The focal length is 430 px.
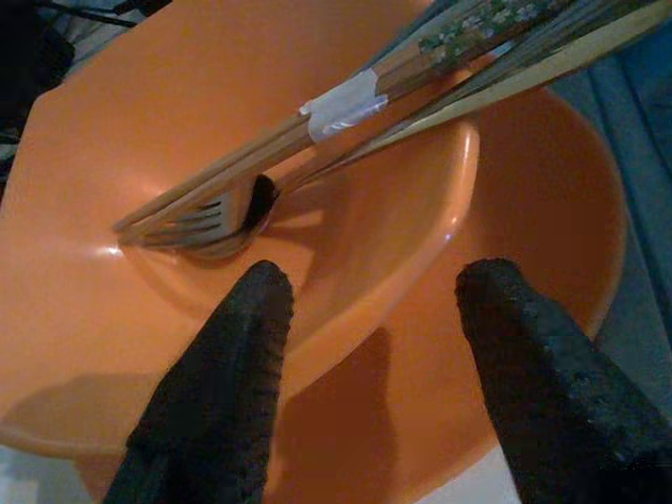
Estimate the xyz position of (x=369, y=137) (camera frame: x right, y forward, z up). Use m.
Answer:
(0.009, 0.120, 0.032)

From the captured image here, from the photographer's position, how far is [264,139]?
0.451ft

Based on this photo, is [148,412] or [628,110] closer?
[148,412]

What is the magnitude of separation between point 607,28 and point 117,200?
0.627 feet

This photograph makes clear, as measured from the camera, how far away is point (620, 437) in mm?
54

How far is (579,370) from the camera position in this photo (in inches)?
2.44

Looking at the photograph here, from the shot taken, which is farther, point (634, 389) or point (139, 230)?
point (139, 230)

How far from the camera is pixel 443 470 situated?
105 mm

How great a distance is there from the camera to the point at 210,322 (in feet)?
0.25

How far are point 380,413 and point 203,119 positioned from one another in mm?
152

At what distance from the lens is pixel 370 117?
12.2 cm

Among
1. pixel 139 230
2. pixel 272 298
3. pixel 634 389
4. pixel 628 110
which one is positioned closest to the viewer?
pixel 634 389

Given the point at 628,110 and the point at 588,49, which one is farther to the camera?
the point at 628,110

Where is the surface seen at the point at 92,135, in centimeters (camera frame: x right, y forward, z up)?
(-11.2, 19.5, 5.3)

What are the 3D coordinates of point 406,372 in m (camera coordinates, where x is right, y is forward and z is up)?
(0.020, 0.122, -0.035)

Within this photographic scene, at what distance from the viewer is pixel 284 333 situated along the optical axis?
0.09 meters

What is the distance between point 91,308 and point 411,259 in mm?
138

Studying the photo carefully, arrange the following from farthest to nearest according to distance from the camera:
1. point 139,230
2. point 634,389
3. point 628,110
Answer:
point 139,230, point 628,110, point 634,389

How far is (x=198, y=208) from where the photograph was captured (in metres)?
0.16

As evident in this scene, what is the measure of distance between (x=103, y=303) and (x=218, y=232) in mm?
54

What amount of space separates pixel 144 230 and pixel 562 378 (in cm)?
16.7

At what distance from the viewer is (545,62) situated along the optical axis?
3.69 inches

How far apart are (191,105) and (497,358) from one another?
175 millimetres
